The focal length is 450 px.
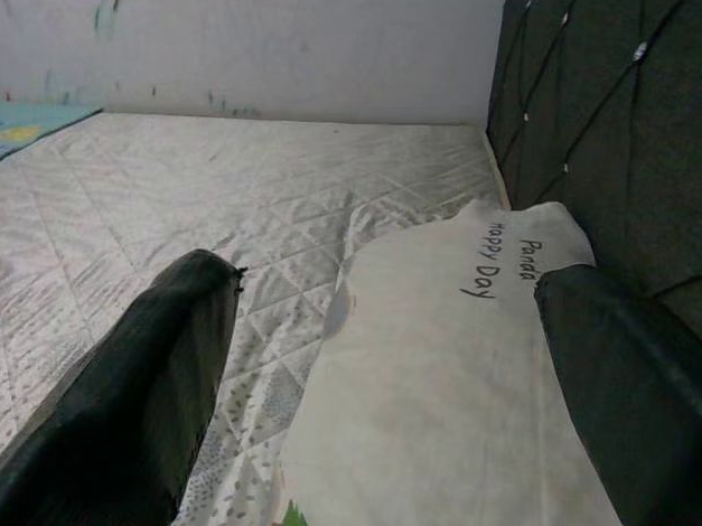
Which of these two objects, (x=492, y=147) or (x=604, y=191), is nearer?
(x=604, y=191)

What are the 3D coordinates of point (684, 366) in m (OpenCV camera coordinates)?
(0.047, 0.015, 0.065)

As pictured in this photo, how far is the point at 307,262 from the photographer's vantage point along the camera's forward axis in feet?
2.556

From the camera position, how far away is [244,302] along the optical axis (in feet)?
2.271

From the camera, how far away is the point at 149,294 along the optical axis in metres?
0.076

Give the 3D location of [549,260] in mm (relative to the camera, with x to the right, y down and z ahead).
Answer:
(205, -3, 473)

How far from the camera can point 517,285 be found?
0.433m

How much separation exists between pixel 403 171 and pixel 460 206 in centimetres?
19.4

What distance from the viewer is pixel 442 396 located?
34.2 cm

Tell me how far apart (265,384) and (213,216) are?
0.443 metres

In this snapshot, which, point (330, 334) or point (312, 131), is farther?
point (312, 131)

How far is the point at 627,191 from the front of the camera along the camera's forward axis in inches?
18.09

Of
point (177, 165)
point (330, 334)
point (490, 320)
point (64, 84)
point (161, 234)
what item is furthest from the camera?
point (64, 84)

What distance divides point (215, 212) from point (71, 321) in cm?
34.8

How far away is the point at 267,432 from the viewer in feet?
1.692

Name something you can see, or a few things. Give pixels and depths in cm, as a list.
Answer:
- pillow [441, 363]: 36.9 cm

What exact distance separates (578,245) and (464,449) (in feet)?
0.998

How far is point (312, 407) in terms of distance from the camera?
0.361m
